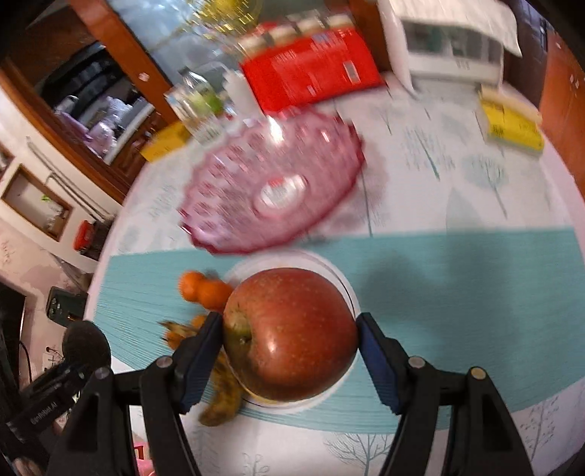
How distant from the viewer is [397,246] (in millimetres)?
258

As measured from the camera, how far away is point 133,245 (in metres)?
0.447

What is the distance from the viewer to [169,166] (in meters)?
0.568

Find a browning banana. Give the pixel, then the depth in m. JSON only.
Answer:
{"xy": [222, 398], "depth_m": 0.197}

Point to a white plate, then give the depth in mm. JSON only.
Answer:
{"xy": [345, 285], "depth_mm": 256}

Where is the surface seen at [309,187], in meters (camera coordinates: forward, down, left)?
(0.344, -0.077, -0.026)

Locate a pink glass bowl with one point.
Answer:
(273,182)

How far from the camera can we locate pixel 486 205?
236mm

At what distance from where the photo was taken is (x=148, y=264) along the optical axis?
39.4 cm

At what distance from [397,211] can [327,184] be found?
0.101 meters

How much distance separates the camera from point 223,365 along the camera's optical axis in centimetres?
20.4

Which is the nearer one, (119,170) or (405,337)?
(405,337)

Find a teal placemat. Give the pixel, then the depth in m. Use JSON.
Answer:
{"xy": [459, 281], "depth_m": 0.211}

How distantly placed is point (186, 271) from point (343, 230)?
254 mm

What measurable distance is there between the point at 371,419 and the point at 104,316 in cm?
55.8

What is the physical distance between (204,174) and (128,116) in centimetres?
156.4

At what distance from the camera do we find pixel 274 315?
0.281 ft

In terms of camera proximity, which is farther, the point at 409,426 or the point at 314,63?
the point at 314,63

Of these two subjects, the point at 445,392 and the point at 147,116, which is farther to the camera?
the point at 147,116

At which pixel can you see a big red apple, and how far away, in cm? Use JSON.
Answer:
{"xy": [290, 334], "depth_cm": 8.2}

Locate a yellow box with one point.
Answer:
[510,124]

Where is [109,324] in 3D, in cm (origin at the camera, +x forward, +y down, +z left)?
(35.9, 18.1, 39.9)

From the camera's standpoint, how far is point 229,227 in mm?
323
